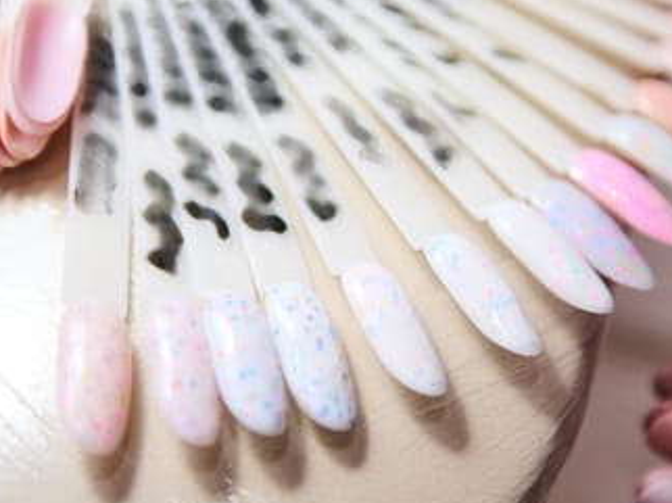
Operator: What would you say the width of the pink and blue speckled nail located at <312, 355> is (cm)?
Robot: 1.1
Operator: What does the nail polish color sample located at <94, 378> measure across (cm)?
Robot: 1.3
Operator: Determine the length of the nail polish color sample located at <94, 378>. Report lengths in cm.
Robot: 2.5
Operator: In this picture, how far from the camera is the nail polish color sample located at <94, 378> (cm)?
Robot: 25.9
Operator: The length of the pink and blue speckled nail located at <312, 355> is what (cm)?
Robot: 2.8
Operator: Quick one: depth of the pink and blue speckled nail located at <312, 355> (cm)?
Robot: 26.4
